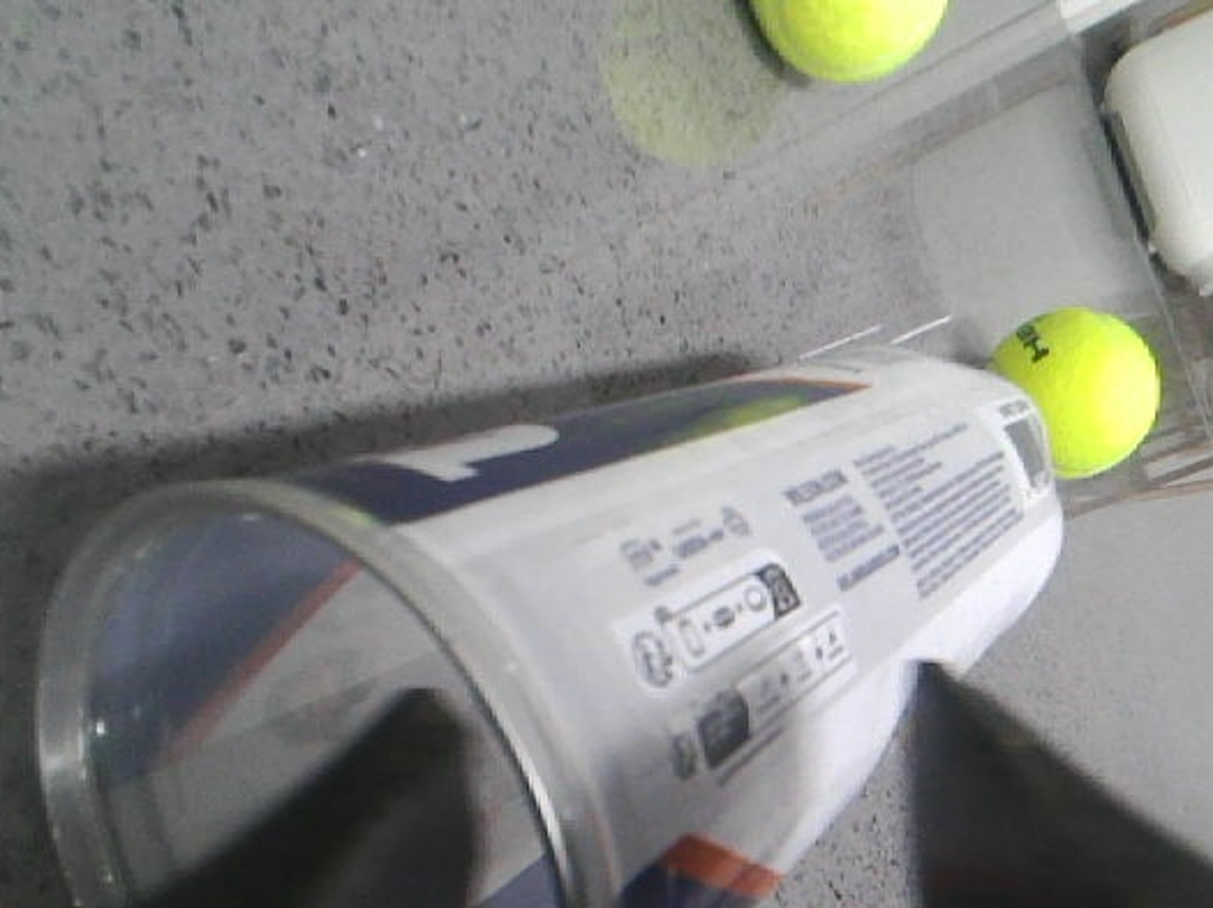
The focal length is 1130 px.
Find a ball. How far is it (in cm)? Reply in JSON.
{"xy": [1080, 359], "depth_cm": 41.8}
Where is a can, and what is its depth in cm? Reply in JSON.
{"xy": [668, 599], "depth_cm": 12.1}
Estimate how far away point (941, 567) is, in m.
0.178
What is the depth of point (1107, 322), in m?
0.426
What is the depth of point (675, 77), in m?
0.315
